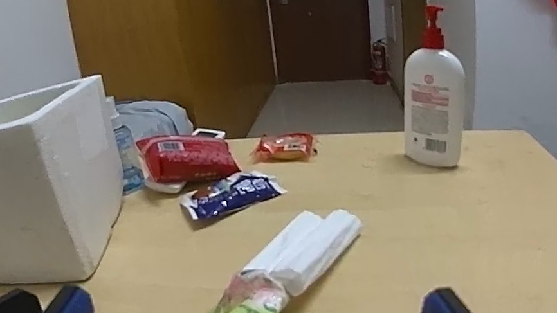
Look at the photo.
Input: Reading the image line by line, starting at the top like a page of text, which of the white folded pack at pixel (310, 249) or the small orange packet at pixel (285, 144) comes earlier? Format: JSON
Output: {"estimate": "the small orange packet"}
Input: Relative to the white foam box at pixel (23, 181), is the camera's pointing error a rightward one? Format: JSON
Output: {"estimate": "yes"}
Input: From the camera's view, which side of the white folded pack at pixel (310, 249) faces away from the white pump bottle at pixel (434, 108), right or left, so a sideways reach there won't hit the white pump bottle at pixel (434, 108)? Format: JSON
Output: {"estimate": "left"}
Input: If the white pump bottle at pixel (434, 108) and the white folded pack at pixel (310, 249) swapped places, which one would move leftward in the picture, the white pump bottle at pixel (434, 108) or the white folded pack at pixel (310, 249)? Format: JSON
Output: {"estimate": "the white pump bottle"}
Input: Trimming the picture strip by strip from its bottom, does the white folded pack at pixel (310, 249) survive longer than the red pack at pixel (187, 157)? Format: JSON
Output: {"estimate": "no"}
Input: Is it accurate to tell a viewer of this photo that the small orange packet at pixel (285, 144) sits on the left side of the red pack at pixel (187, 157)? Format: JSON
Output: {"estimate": "no"}
